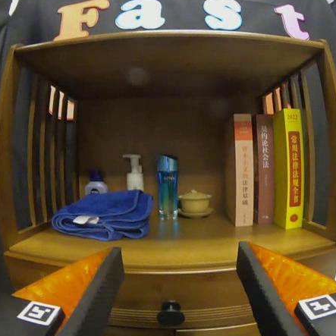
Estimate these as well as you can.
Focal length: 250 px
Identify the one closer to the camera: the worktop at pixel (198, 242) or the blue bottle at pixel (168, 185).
The worktop.
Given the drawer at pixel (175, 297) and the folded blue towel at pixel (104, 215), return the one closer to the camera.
The drawer.
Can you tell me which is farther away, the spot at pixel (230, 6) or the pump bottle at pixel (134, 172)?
The spot at pixel (230, 6).
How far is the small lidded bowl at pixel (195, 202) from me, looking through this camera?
622mm.
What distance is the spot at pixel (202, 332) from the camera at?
312mm.
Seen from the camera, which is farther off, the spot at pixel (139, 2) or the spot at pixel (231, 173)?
The spot at pixel (139, 2).
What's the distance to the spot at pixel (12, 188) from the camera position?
382mm.
